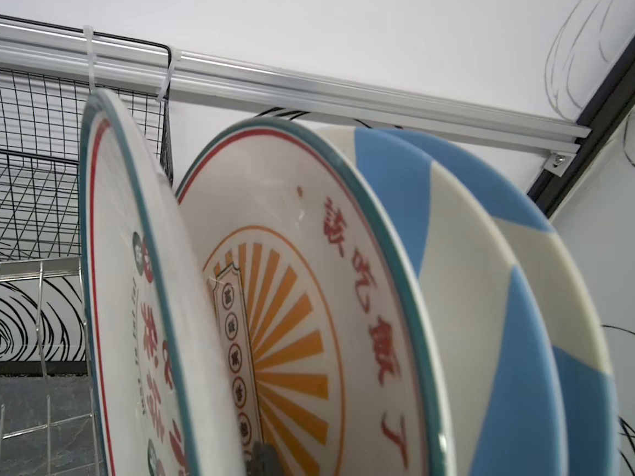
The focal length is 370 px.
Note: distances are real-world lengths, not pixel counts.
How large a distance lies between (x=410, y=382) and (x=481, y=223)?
0.166 feet

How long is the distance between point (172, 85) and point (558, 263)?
1.094 ft

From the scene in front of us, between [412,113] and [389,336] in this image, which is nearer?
[389,336]

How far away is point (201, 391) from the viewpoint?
2.37 inches

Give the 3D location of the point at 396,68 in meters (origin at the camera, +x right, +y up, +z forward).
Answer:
(0.080, 0.174, 0.440)

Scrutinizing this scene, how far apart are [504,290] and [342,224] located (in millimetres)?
43

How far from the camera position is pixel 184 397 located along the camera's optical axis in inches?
2.34

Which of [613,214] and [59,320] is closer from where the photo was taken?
[59,320]

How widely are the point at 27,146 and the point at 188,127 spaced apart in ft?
0.548

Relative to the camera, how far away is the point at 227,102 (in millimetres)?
391

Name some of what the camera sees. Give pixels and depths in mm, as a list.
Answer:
- green-rimmed plate [119, 299]: 165 mm

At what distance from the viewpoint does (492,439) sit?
0.103m

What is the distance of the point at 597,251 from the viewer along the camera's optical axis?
558 millimetres

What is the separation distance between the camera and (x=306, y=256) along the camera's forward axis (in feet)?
0.403

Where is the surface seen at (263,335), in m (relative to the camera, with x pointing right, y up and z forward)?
(-0.022, -0.037, 0.145)

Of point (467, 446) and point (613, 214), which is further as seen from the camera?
point (613, 214)

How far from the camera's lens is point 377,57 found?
42.5 cm

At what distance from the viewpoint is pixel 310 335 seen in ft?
0.399
